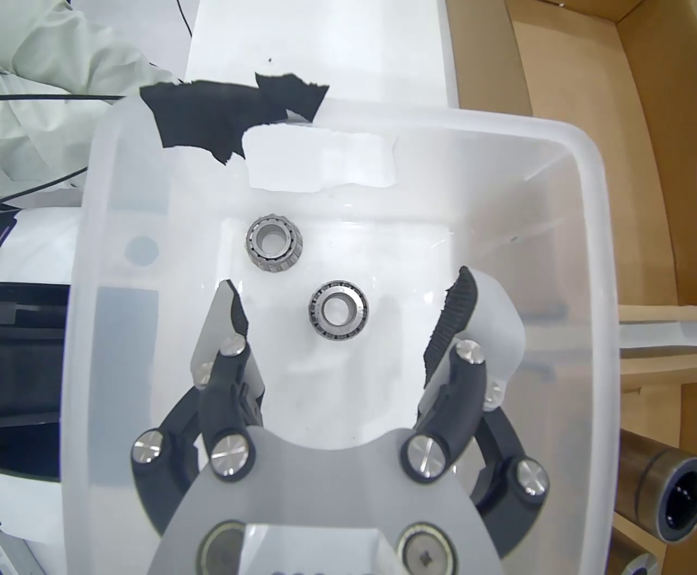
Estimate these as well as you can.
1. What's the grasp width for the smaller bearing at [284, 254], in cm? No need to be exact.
roughly 4 cm
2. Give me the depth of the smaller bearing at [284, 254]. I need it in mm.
roughly 170 mm
